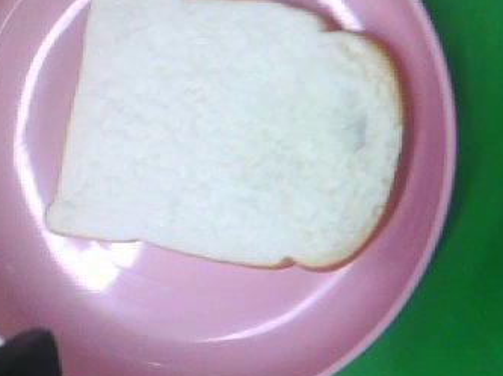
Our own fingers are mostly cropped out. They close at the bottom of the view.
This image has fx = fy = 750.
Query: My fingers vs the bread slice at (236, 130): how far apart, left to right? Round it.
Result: left 4 cm
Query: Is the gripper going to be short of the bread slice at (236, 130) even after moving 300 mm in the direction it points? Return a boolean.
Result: false
